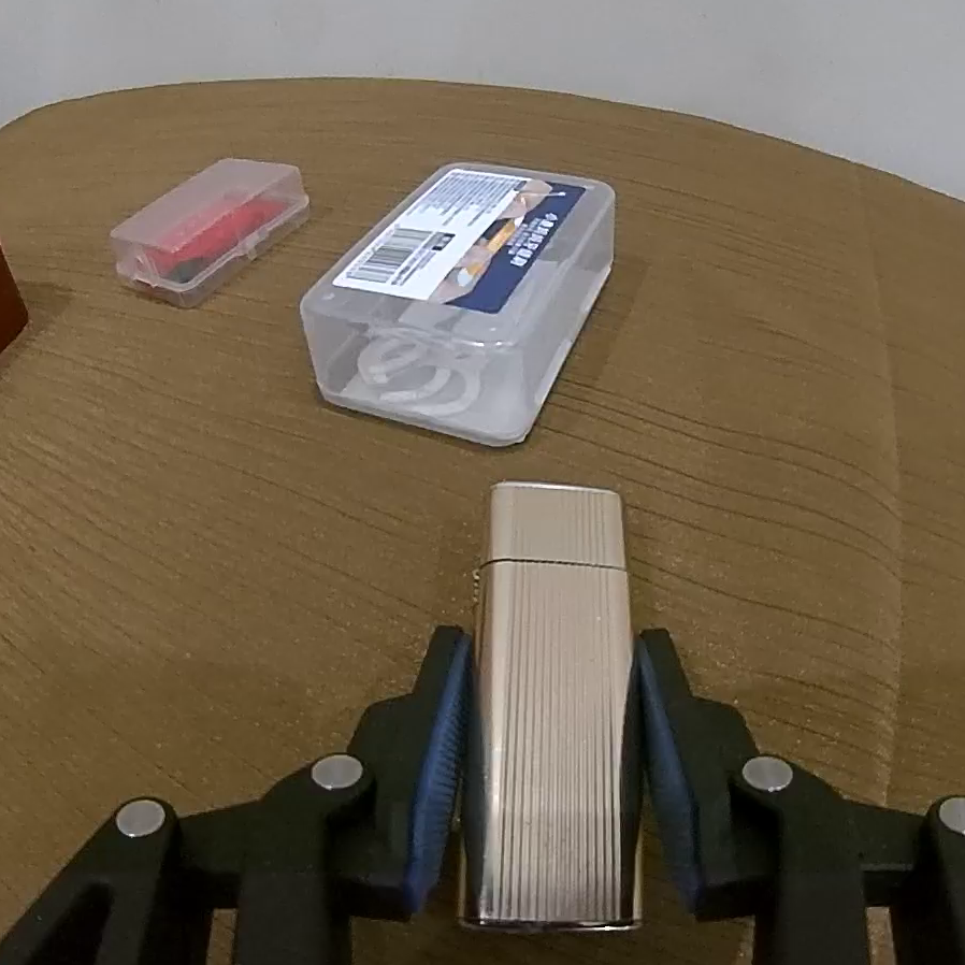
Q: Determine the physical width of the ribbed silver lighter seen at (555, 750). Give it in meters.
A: 0.025 m
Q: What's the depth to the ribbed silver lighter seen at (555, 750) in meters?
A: 0.095 m
